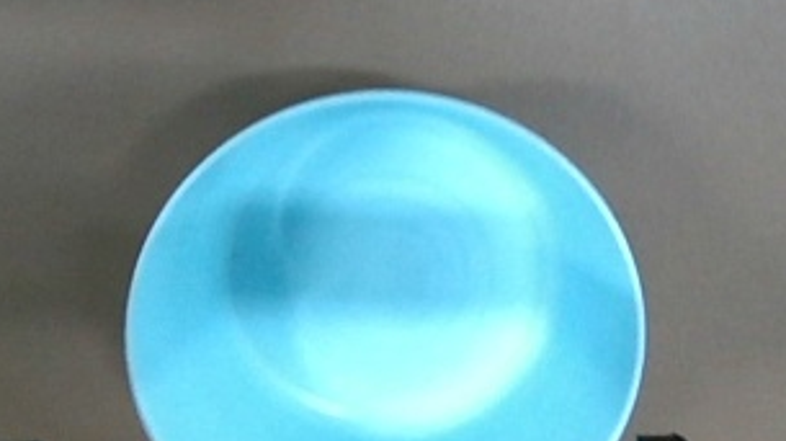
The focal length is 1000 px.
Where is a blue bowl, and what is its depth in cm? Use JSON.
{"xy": [387, 295], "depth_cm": 27.5}
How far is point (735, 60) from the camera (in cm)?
26.4
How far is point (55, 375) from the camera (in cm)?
28.0
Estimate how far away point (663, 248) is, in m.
0.274
